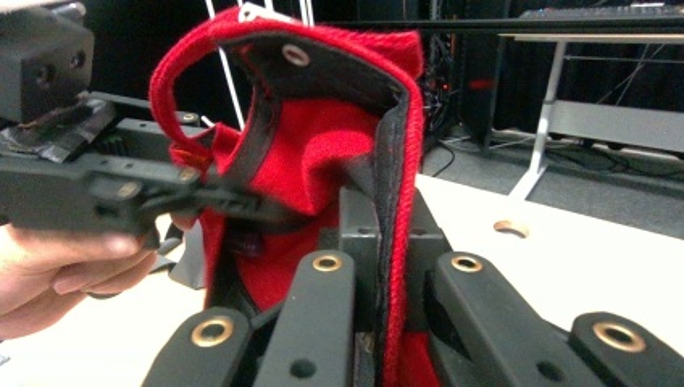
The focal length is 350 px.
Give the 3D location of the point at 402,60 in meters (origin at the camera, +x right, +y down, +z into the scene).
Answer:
(0.016, -0.034, 0.090)

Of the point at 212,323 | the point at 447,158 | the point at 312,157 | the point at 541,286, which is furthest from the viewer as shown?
the point at 447,158

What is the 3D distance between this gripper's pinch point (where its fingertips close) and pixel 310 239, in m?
0.054

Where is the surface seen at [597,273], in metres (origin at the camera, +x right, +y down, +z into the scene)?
(0.315, 0.099, 0.427)

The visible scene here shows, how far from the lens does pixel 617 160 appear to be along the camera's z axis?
1.792 m

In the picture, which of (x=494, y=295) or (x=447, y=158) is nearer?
(x=494, y=295)

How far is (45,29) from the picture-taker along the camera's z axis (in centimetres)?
14.1

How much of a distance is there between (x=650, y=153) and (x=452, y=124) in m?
1.013

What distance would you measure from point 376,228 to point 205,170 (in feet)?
0.314

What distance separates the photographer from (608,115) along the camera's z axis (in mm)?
1444

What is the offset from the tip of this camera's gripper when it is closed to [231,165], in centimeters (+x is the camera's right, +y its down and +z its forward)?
(-5.0, -1.7, 2.0)

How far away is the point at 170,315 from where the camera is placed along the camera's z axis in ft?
1.415

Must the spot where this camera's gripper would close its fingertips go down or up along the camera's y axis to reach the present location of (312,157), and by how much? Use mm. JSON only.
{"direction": "up", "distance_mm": 19}

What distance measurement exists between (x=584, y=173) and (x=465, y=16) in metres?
1.053

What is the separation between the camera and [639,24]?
856mm

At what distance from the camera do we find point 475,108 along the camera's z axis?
1.889 m

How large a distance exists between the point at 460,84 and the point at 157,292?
204.2cm

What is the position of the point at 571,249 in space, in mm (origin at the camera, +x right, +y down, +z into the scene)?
(307, 75, 465)

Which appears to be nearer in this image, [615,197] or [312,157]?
[312,157]

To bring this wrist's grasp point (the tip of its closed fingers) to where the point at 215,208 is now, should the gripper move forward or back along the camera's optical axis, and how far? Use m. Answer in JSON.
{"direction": "forward", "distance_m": 0.027}

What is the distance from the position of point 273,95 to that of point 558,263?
462mm

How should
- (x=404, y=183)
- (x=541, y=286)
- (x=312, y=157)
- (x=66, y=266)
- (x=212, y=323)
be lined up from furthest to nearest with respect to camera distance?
(x=541, y=286)
(x=66, y=266)
(x=312, y=157)
(x=404, y=183)
(x=212, y=323)

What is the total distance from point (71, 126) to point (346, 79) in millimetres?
129

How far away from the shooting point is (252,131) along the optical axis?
13.0cm

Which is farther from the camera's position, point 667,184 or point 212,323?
point 667,184

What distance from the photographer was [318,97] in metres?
0.113

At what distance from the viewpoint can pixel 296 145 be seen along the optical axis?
0.132 meters
